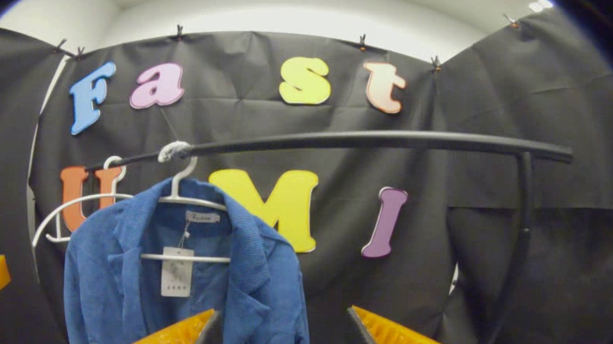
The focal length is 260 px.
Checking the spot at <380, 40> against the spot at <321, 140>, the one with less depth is the spot at <321, 140>.
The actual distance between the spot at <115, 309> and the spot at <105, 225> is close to 0.150 m.
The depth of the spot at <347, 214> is 0.838 m.
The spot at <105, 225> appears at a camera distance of 0.270 m.
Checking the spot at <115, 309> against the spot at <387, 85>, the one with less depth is the spot at <115, 309>.
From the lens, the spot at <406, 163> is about 0.931 m away.
